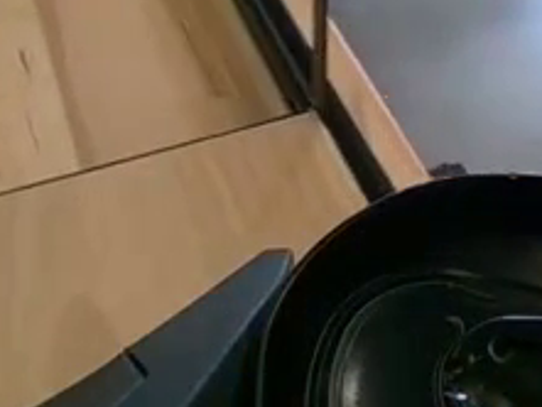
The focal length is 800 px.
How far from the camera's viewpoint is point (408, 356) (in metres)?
0.09

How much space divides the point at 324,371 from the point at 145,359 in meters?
0.02

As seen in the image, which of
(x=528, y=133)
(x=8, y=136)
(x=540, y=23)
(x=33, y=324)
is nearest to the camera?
(x=33, y=324)

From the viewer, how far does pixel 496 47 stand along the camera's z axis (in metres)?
1.74

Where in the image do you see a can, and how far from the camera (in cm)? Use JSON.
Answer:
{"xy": [516, 381], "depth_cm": 8.1}

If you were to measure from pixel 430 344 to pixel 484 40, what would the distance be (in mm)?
1783

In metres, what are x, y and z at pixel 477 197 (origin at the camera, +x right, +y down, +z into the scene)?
(0.024, -0.001, 0.092)

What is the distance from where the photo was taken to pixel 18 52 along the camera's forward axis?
423 mm

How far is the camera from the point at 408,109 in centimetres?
162.5

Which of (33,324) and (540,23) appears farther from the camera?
(540,23)

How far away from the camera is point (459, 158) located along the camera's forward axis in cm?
153.1

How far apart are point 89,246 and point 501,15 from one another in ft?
5.57

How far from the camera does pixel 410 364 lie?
8.5 cm

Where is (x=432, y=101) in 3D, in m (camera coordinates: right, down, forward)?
(0.341, -0.213, 1.638)

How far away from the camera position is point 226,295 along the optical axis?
9.2 cm

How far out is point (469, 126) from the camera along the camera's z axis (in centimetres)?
158.5

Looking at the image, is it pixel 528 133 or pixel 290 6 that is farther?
pixel 528 133

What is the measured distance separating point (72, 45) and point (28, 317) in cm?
19.2
